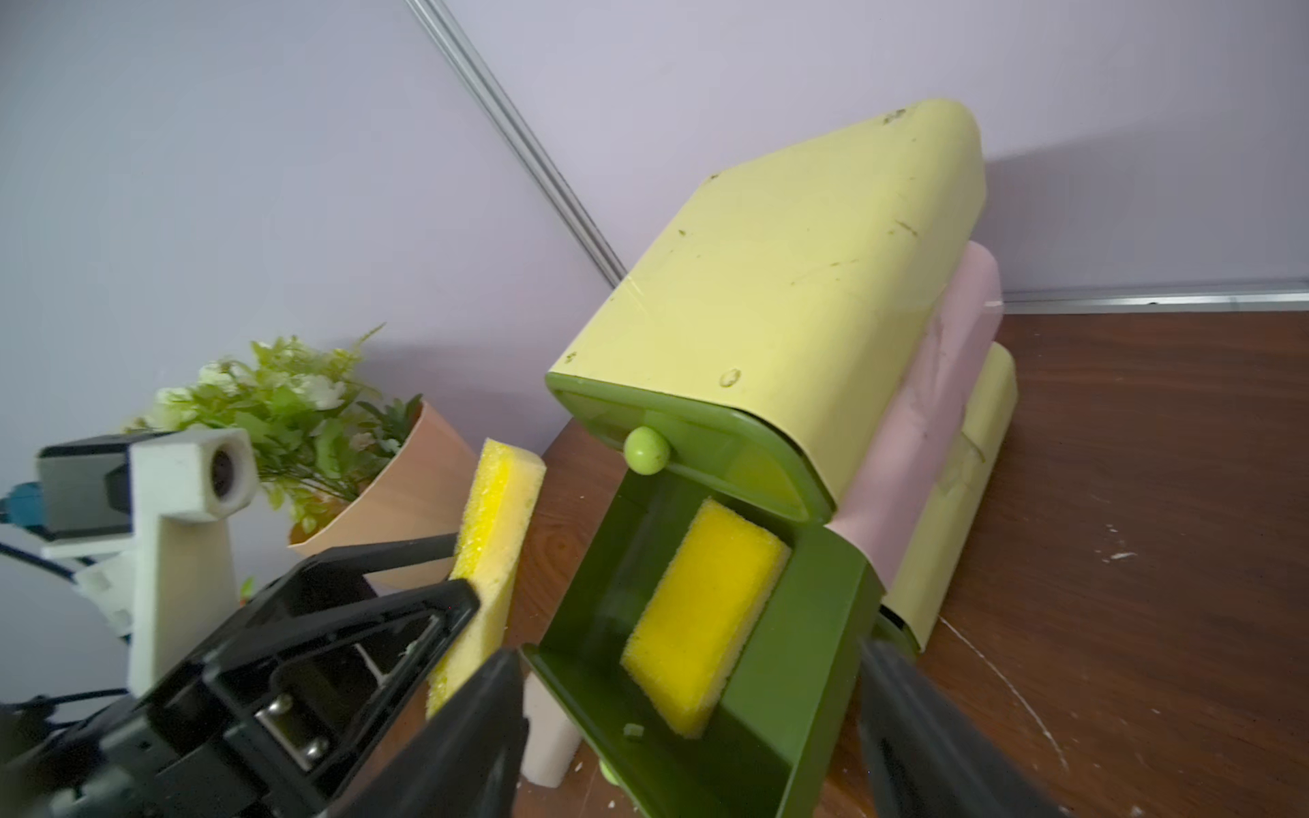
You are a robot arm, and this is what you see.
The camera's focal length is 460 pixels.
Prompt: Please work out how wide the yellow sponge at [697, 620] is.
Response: around 70 mm

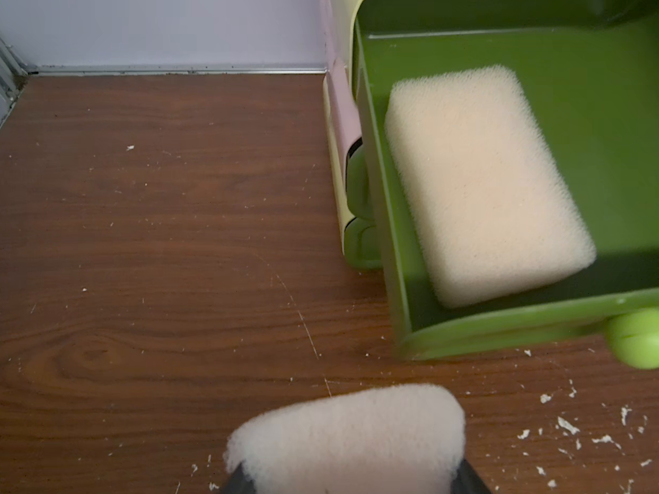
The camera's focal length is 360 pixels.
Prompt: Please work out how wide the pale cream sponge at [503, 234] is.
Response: around 73 mm

